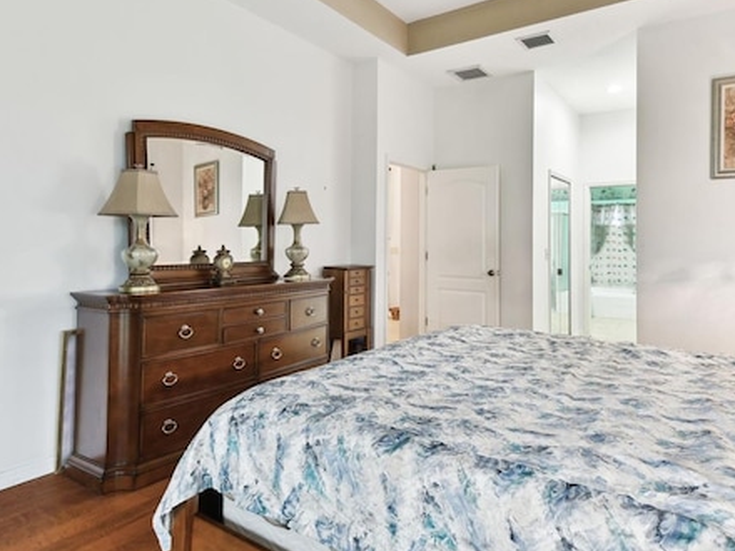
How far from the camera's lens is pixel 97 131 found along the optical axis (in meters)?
2.81

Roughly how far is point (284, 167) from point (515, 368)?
2761 millimetres

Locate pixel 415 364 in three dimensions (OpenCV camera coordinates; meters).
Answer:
(0.19, 0.34, 1.95)

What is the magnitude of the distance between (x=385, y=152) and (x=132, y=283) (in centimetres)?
269

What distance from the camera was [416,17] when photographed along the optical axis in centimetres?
425

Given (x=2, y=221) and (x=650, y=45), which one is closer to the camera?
(x=2, y=221)

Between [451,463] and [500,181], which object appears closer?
[451,463]

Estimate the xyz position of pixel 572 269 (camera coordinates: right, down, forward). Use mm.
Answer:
(2612, -80, 6227)

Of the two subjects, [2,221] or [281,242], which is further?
[281,242]

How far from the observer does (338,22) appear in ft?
12.3

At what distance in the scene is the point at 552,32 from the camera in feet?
12.4

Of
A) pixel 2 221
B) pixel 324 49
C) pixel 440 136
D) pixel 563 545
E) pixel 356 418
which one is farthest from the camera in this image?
pixel 440 136

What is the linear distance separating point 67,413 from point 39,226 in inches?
38.6

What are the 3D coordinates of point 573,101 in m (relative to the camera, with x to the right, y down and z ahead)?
(2.46, -2.08, 5.72)

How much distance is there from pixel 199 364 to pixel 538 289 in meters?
3.38

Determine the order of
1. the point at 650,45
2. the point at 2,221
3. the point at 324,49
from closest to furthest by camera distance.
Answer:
the point at 2,221 < the point at 650,45 < the point at 324,49

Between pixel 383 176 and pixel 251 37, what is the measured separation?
1634 millimetres

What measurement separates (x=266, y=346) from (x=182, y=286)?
2.10ft

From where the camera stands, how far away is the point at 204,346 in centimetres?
282

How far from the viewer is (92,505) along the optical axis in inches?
93.5

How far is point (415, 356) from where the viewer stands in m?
2.07

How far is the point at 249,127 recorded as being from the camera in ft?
12.2

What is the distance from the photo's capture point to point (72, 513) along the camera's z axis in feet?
7.57
